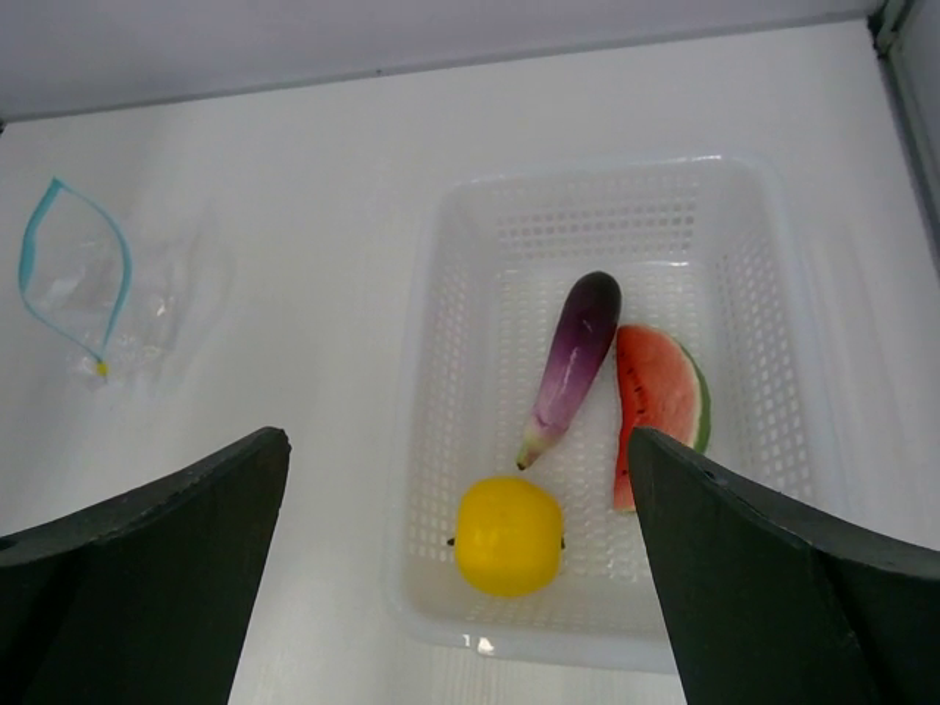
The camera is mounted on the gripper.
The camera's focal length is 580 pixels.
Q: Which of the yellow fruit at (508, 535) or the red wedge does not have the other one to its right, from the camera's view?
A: The red wedge
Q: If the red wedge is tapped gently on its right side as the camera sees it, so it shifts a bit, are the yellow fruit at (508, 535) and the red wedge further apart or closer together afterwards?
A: Closer together
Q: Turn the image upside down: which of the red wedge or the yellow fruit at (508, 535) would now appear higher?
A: The yellow fruit
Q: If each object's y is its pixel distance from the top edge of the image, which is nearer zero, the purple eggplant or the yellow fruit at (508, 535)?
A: The purple eggplant
